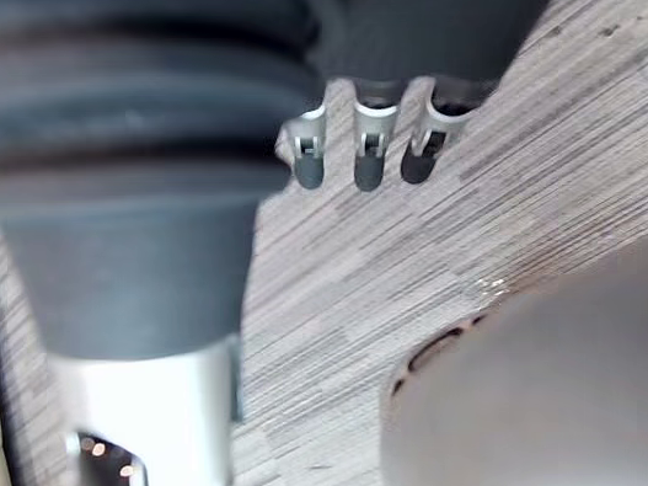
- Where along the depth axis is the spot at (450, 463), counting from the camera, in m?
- 0.103 metres
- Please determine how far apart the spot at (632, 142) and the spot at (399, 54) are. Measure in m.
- 0.565 metres
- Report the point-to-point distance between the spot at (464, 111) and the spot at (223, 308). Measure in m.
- 0.098 metres
